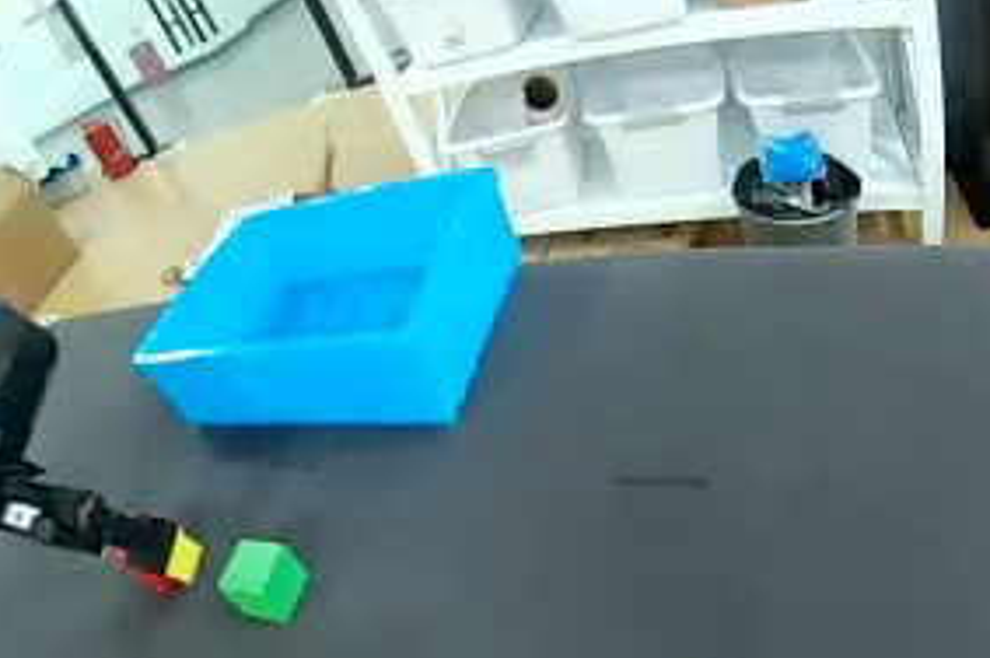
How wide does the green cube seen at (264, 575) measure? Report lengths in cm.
Approx. 4.3 cm

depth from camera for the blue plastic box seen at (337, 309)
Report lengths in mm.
Approx. 542 mm

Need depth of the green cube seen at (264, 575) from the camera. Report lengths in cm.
Approx. 35.3 cm

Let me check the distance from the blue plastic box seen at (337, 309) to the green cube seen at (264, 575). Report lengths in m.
Approx. 0.250 m

